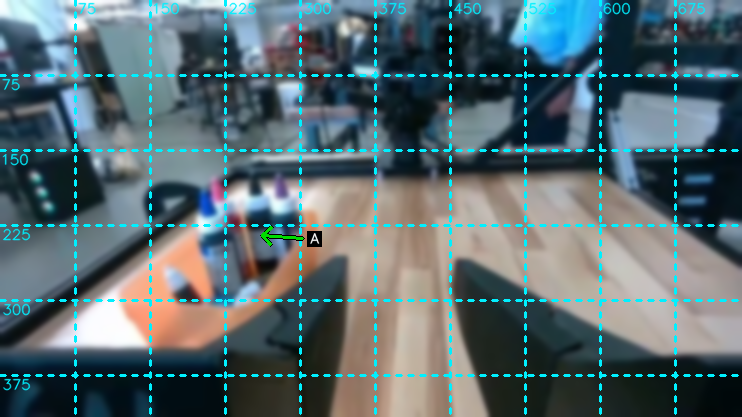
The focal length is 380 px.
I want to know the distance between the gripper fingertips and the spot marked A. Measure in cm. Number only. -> 33.7
